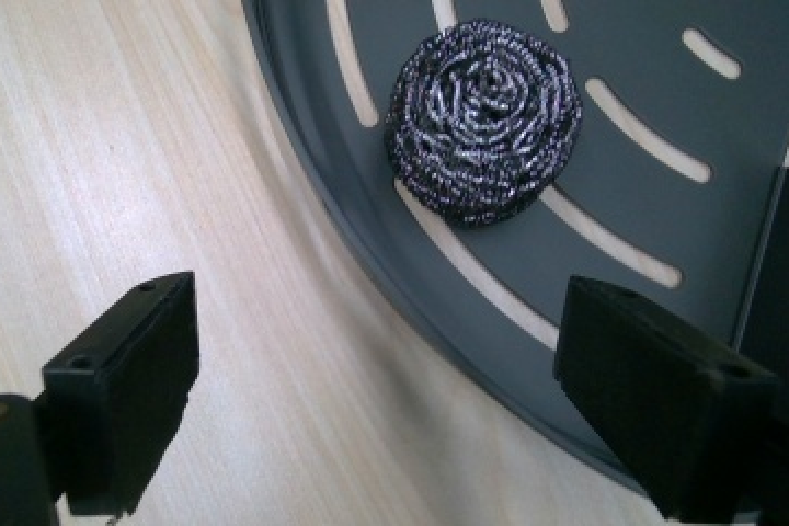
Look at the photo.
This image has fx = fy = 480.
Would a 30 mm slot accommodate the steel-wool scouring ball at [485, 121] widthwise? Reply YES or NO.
NO.
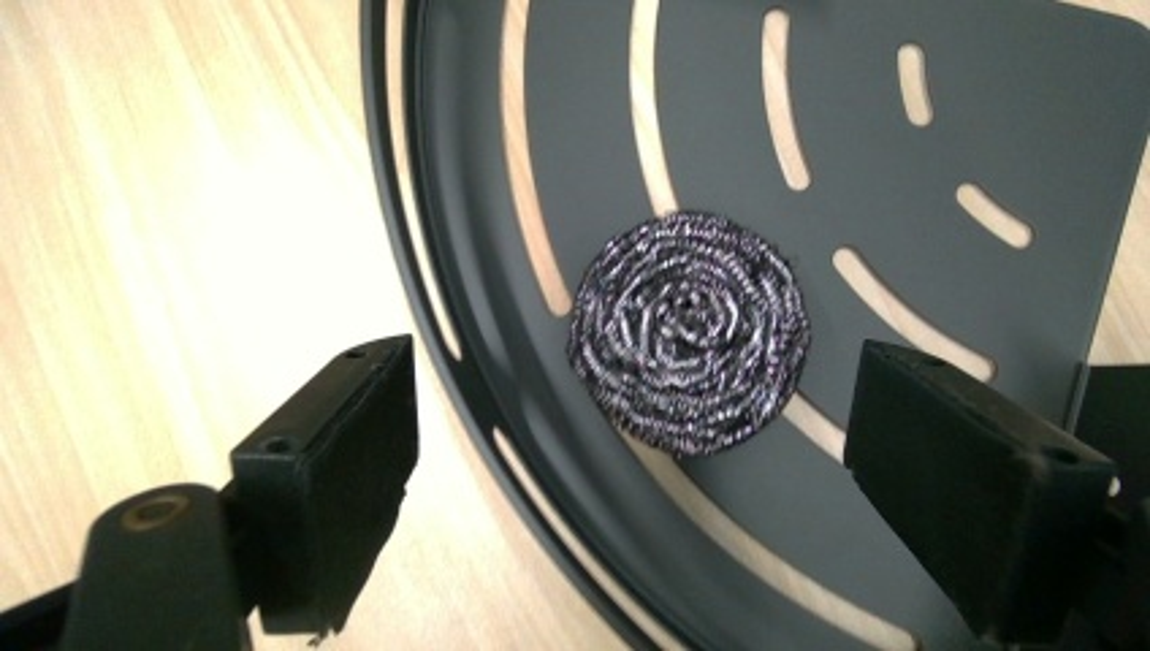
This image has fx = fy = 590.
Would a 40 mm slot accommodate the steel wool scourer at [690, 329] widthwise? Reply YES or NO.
NO.
